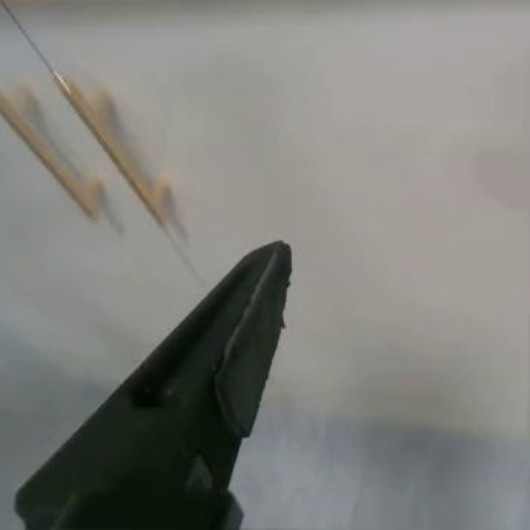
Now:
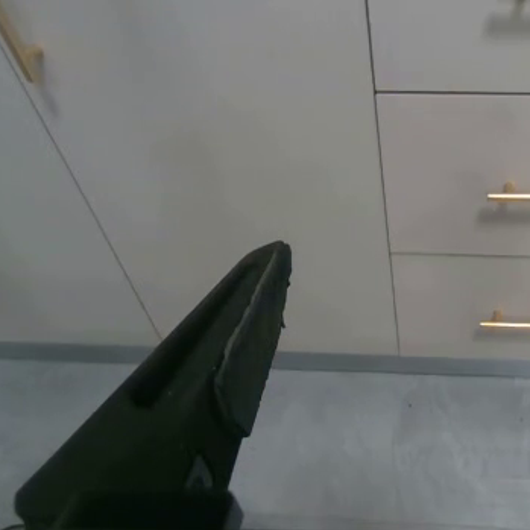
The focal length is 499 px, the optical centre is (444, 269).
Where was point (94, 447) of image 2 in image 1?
on the gripper
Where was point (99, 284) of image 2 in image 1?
hidden
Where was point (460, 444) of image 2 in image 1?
out of view
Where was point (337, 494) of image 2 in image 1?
out of view
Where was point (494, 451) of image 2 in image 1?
out of view
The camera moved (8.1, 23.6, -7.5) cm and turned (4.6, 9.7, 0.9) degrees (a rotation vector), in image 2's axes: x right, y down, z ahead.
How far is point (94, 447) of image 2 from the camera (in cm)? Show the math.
Same point in image 1: it moves with the camera, so can't triangulate
Depth by eye ≈ 7.1 cm
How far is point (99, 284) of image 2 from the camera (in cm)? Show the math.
Same point in image 1: hidden, so can't triangulate
Depth by eye ≈ 80.0 cm
